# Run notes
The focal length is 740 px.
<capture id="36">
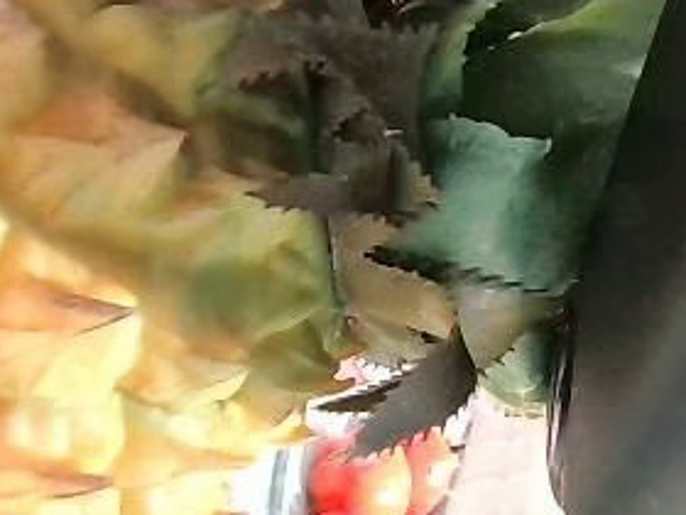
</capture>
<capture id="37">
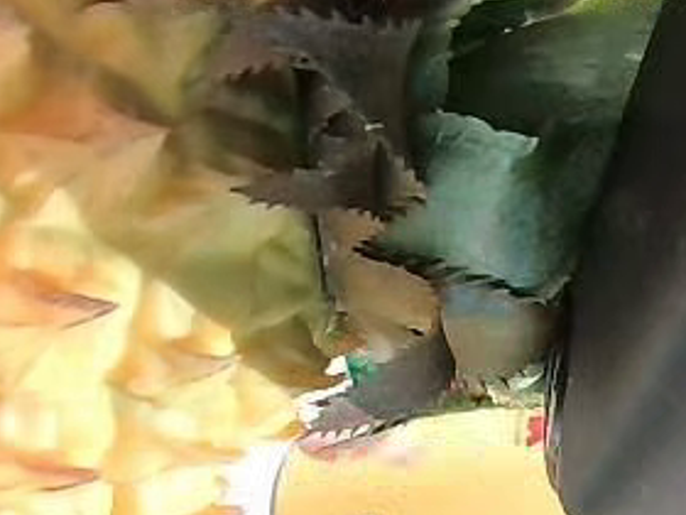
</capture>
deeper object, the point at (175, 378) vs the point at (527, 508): the point at (527, 508)
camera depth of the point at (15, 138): 3.3 in
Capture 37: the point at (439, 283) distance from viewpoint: 3.1 in
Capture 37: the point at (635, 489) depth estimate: 3.2 in
